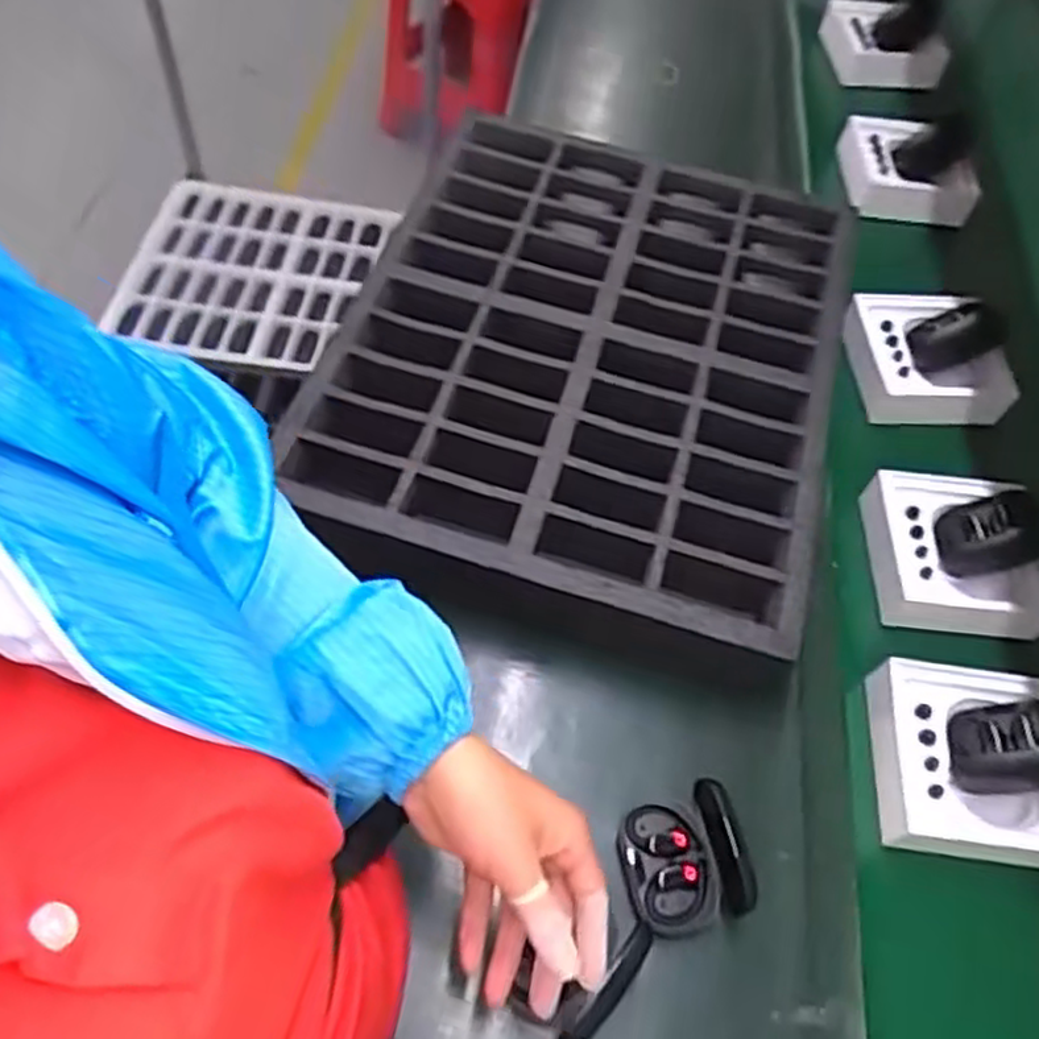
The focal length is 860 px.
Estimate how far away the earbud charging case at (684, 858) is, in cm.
58.9
